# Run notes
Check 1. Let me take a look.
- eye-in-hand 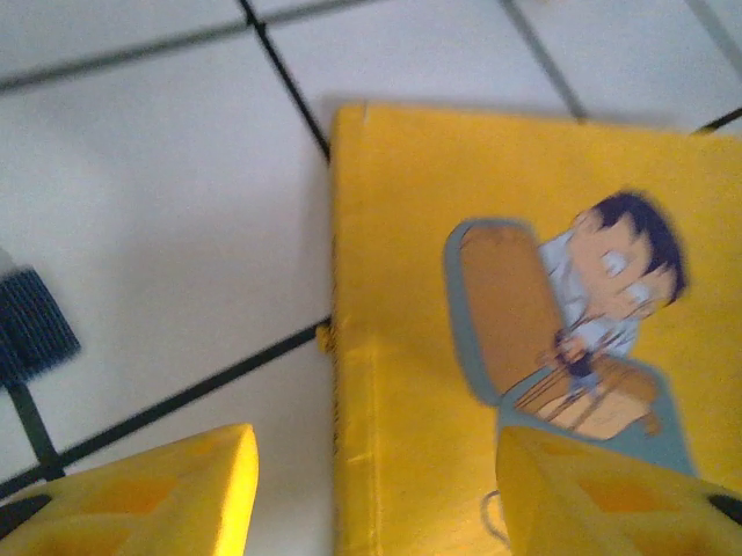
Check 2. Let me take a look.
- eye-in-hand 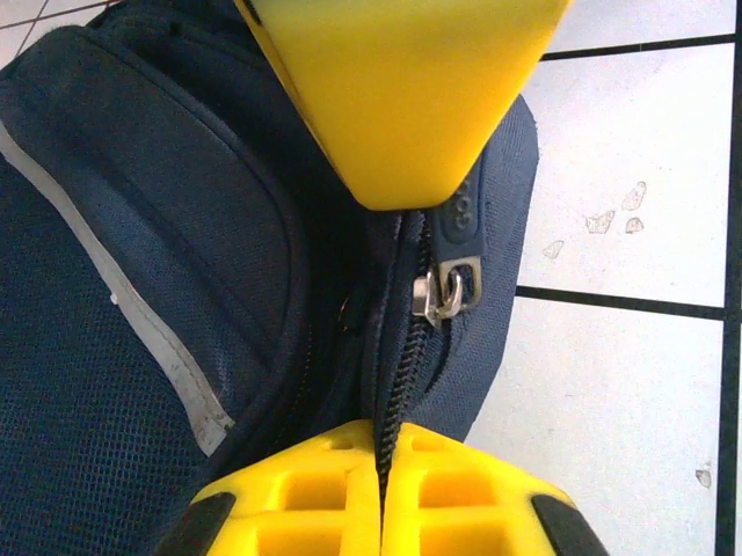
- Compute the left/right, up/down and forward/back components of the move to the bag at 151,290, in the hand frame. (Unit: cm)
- Left: 5.9 centimeters, then up: 1.6 centimeters, then forward: 3.8 centimeters.
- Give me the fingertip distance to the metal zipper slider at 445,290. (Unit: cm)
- About 3.7 centimeters.
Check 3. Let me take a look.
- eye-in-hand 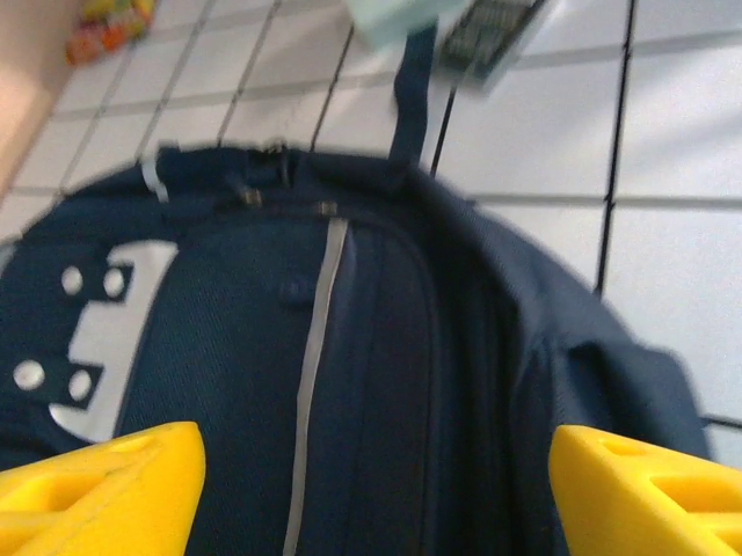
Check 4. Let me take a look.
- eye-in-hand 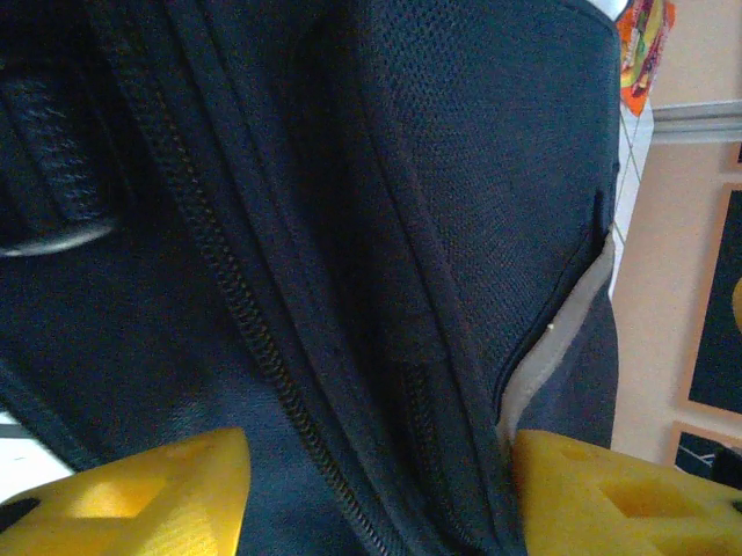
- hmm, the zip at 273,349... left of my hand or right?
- Left.
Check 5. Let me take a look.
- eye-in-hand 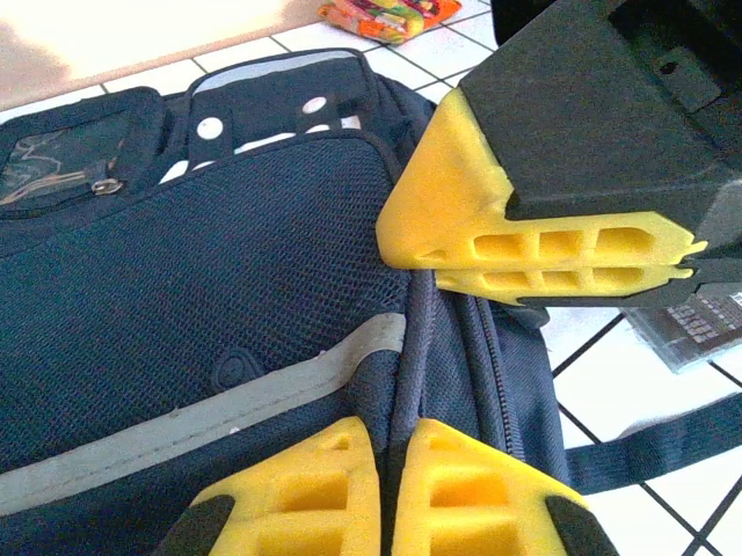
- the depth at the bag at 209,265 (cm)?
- About 16.7 centimeters.
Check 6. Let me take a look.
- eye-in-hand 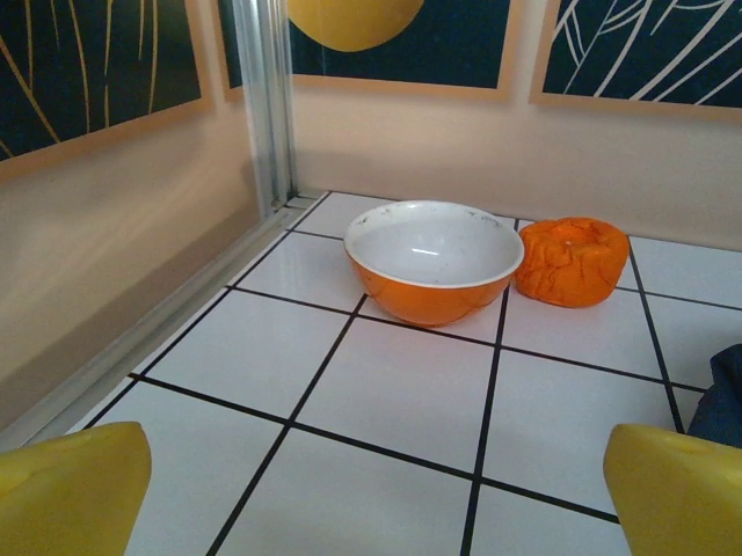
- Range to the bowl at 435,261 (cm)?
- About 33.5 centimeters.
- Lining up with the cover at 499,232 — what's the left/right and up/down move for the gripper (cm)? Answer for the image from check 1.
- Right: 3.9 centimeters, then up: 2.1 centimeters.
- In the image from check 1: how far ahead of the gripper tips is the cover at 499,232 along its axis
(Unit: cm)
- About 6.9 centimeters.
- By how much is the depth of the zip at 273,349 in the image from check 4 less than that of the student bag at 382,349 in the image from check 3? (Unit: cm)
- 12.1 centimeters.
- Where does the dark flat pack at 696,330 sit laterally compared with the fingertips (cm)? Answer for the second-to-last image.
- Right: 20.4 centimeters.
